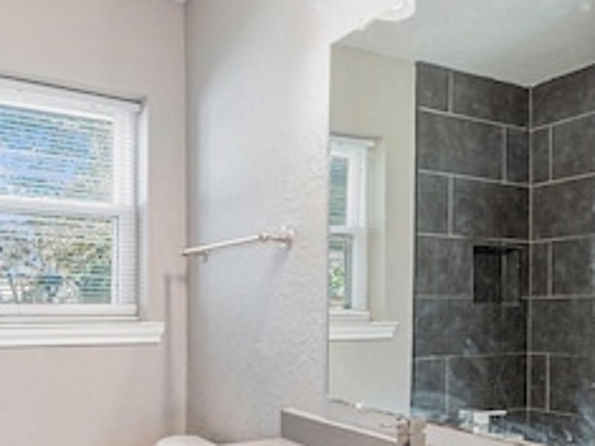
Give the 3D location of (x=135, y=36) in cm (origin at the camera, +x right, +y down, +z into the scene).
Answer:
(-62, -68, 256)

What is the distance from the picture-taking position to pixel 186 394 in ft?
8.13

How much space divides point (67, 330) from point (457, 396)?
1.50m

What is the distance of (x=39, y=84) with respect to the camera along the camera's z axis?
2389mm

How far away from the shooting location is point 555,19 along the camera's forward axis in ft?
3.93

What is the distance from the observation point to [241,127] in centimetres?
217

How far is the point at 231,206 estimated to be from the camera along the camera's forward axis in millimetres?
2202

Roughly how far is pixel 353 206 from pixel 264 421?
756mm

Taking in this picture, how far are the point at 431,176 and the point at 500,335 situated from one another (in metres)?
0.39

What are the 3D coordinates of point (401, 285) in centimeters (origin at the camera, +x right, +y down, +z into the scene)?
(24, 16, 152)

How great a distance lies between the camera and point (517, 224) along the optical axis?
4.08 ft

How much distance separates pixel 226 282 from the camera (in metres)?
2.22

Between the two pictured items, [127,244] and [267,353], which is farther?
[127,244]

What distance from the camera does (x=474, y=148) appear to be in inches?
53.6

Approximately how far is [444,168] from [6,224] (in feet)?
5.28

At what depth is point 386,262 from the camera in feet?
5.12

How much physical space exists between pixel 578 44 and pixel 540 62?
0.08 meters

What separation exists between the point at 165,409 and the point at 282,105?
126cm

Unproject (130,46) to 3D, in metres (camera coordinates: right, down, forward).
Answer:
(-0.64, -0.64, 2.55)
